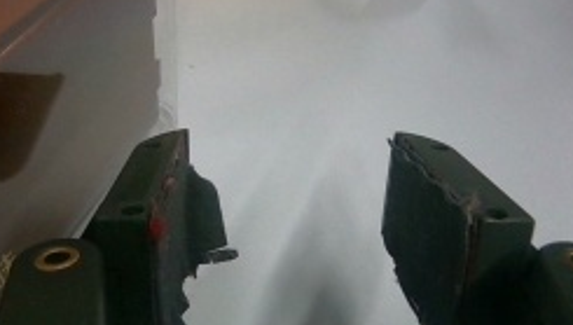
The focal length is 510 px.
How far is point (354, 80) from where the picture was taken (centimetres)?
The z-distance from the camera to point (354, 80) is 16.8 cm.
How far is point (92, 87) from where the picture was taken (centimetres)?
The z-distance from the camera to point (92, 87) is 9.7 cm.
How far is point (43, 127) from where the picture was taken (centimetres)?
The z-distance from the camera to point (43, 127) is 8.7 cm.
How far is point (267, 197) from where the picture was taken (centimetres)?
The z-distance from the camera to point (267, 197) is 13.5 cm.
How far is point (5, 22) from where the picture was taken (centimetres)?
The z-distance from the camera to point (5, 22) is 7.3 cm.
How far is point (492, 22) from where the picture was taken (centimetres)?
The z-distance from the camera to point (492, 22) is 20.0 cm.
